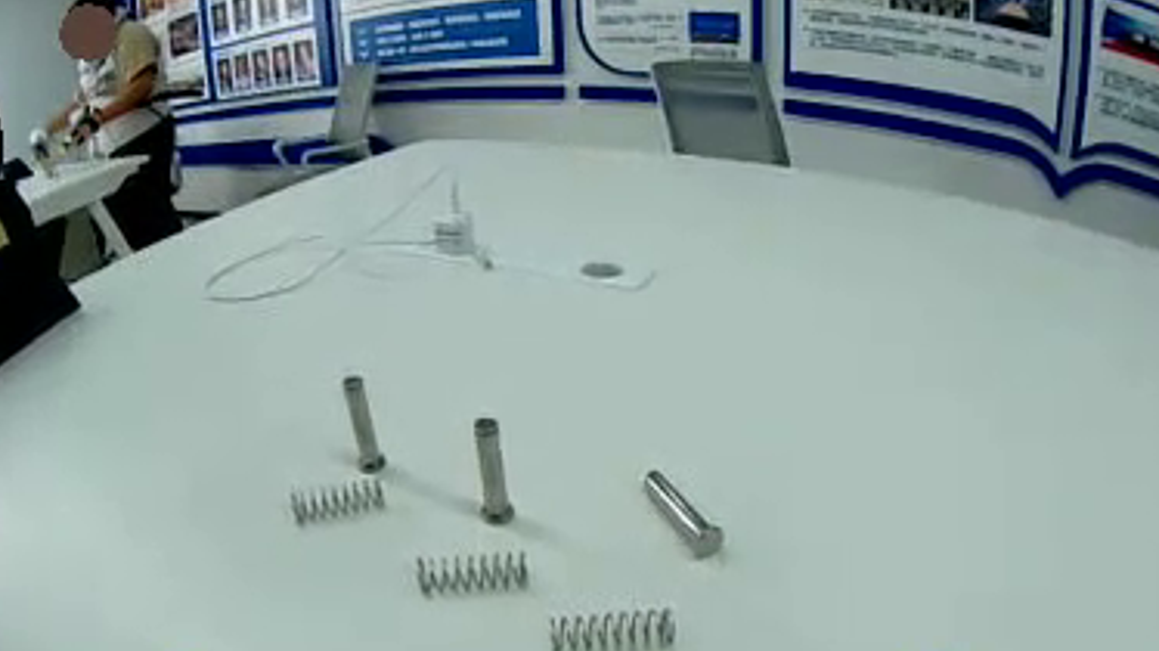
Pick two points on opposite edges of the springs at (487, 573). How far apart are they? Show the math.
Actual size ≈ 5.2 cm
Edges: (416, 577), (528, 571)
Size in pixels = √((528 − 416)² + (577 − 571)²) = 112 px
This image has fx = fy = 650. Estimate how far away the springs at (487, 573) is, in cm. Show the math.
Distance from the camera = focal length × actual size / size in pixels = 650 × 5.2 / 112 = 30.2 cm
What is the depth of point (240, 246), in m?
0.79
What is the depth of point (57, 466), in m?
0.37
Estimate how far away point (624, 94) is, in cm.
226.3
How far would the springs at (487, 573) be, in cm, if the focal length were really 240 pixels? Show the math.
Distance from the camera = focal length × actual size / size in pixels = 240 × 5.2 / 112 = 11.1 cm
